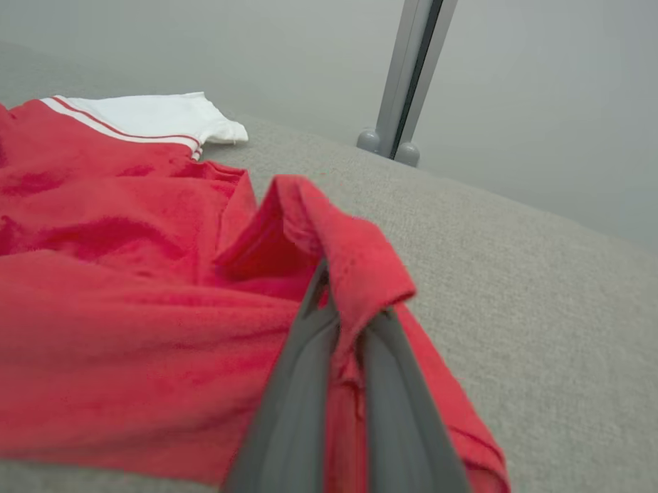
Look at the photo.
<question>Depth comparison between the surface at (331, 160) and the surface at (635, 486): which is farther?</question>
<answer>surface at (331, 160)</answer>
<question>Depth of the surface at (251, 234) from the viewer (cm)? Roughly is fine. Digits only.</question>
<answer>14</answer>
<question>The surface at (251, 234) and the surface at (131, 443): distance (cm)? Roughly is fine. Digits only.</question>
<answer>9</answer>
